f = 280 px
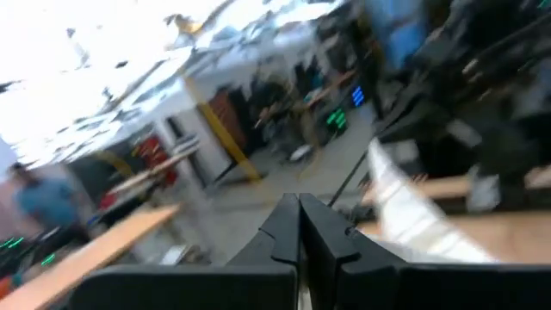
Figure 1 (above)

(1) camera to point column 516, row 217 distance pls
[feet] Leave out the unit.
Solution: 1.9
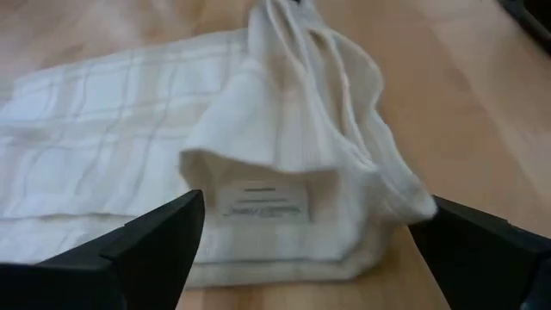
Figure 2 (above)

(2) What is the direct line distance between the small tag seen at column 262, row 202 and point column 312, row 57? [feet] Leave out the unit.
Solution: 0.3
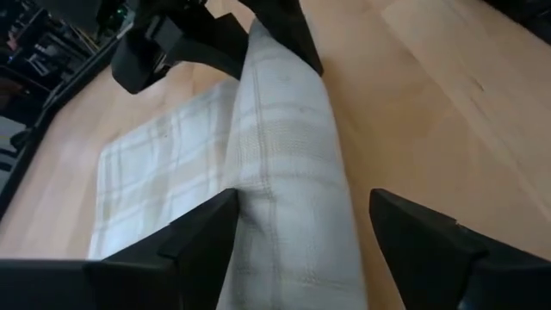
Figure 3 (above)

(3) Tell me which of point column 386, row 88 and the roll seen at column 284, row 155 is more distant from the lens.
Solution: point column 386, row 88
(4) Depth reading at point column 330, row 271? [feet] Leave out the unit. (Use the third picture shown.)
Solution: 0.3
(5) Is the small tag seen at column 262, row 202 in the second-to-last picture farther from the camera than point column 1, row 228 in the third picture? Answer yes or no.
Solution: no
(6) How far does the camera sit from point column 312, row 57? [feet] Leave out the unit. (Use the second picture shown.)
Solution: 0.5
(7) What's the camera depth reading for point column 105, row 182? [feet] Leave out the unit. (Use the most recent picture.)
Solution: 1.0
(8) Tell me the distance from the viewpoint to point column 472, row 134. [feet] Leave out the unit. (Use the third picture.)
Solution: 0.4
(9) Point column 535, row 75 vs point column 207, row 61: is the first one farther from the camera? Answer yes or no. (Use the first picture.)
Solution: no
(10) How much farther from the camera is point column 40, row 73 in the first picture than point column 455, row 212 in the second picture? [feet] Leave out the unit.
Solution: 11.5
